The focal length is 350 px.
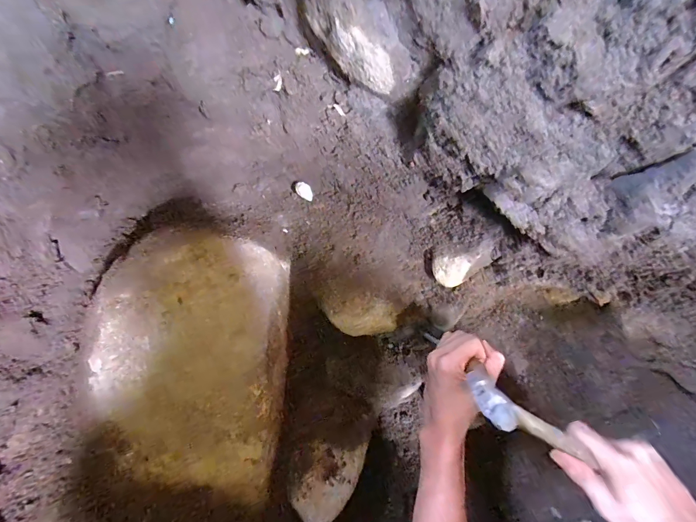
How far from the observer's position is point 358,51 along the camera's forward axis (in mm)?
355

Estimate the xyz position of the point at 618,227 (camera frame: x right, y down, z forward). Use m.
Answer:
(0.257, -0.031, 0.331)

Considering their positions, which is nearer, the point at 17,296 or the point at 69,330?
the point at 17,296

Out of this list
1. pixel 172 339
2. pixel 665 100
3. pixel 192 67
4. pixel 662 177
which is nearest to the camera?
pixel 665 100

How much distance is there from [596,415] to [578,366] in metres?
0.067

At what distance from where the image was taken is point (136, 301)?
14.08 inches

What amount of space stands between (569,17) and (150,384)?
495 millimetres

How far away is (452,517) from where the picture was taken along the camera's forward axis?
1.131ft

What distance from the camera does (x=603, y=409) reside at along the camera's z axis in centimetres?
48.7

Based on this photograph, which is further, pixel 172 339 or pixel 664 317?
pixel 664 317

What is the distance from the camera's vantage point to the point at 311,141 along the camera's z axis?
466mm

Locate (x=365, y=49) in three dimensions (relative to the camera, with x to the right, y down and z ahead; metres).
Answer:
(0.018, -0.212, 0.350)

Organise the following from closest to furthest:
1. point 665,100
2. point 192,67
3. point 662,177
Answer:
point 665,100 < point 662,177 < point 192,67

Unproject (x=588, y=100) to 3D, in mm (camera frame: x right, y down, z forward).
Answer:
(189, -126, 275)

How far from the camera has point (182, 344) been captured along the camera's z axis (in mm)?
357

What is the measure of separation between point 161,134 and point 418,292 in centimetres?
38.6

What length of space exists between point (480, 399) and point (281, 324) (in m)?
0.240

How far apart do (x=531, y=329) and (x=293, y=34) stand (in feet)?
1.717

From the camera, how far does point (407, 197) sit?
0.474 metres

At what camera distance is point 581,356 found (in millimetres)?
513

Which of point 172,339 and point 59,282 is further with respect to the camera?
point 59,282

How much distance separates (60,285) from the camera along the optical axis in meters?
0.409

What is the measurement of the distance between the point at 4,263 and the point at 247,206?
26.3 cm
